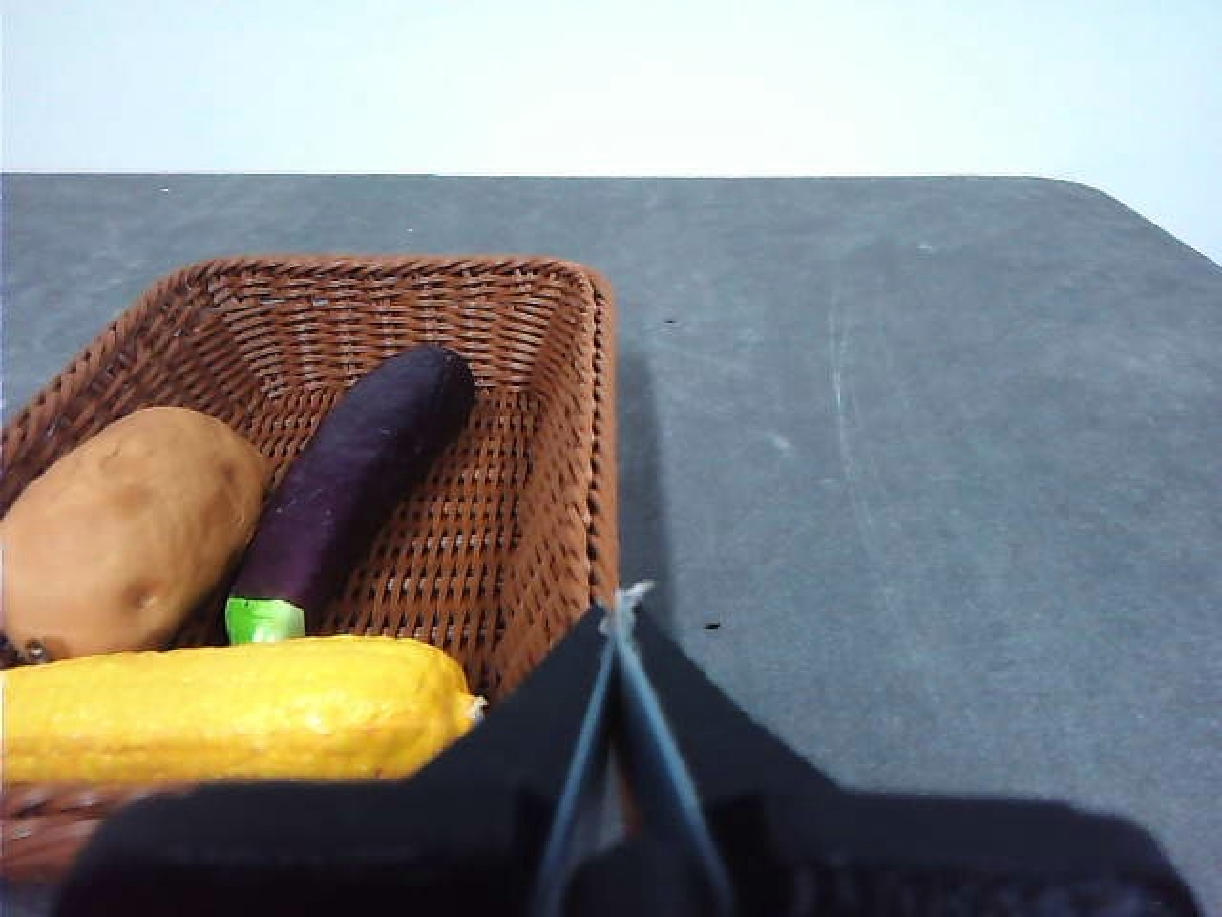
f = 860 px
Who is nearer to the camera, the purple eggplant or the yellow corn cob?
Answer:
The yellow corn cob
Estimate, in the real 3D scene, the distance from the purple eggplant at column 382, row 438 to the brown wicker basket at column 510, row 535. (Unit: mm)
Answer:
~59 millimeters
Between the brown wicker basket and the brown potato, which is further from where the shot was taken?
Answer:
The brown wicker basket
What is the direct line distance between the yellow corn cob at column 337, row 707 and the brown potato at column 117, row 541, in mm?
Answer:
~81 millimeters
